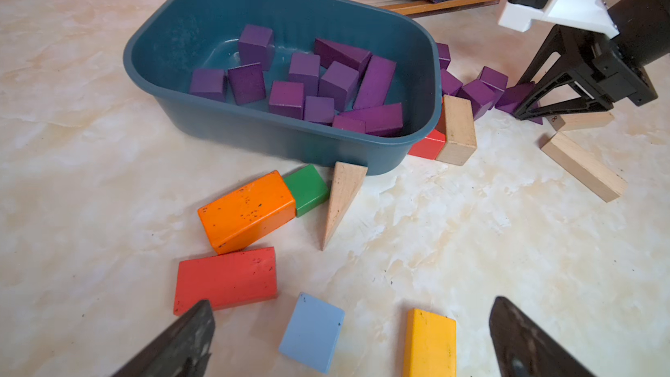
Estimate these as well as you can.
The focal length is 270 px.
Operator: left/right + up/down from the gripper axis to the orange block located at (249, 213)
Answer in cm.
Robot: The alignment correction needed for the orange block located at (249, 213) in the gripper's own frame is 6.8 centimeters left and 2.8 centimeters down.
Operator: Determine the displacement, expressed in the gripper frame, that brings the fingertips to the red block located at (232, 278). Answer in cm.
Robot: Using the gripper's own axes, the move from the fingertips to the red block located at (232, 278) is 7.4 centimeters left, 5.7 centimeters down and 6.1 centimeters forward.
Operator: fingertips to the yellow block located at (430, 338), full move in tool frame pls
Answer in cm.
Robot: Measured from the fingertips in the gripper frame, the yellow block located at (430, 338) lies 5.2 centimeters right, 8.7 centimeters down and 4.3 centimeters forward.
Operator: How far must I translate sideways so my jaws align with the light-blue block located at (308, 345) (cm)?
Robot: Roughly 2.2 centimeters left for the light-blue block located at (308, 345).
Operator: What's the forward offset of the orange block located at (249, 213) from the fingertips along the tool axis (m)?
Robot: 0.087 meters ahead.
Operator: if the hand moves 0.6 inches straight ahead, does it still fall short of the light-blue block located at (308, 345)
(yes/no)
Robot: Yes.
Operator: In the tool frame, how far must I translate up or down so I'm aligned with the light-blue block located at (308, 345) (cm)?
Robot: The gripper's vertical error to the light-blue block located at (308, 345), expressed in its own frame, is 6.7 centimeters down.
